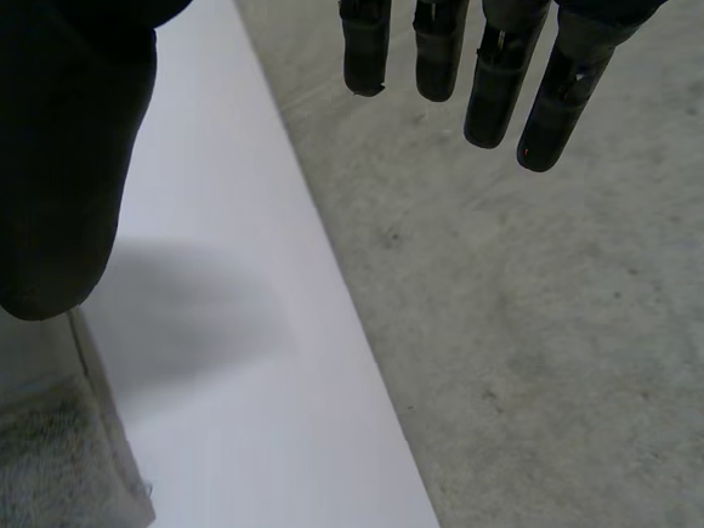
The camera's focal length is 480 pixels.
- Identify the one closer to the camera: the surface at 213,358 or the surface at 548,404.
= surface at 213,358
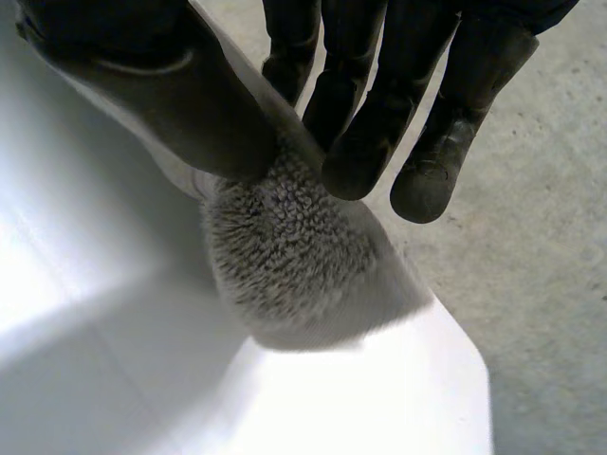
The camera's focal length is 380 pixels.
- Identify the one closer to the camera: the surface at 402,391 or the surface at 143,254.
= surface at 143,254
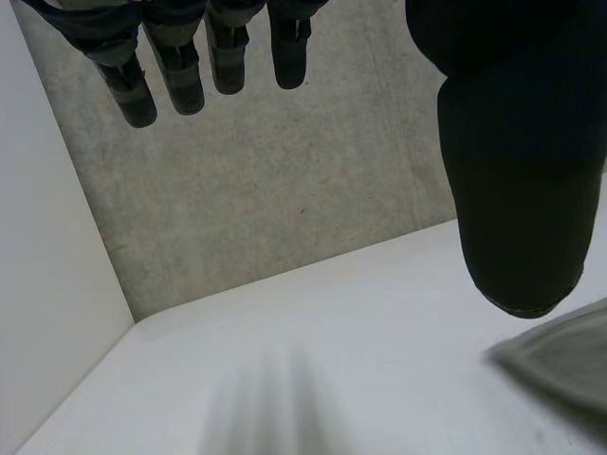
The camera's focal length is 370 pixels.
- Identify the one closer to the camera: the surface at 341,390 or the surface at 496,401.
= surface at 496,401
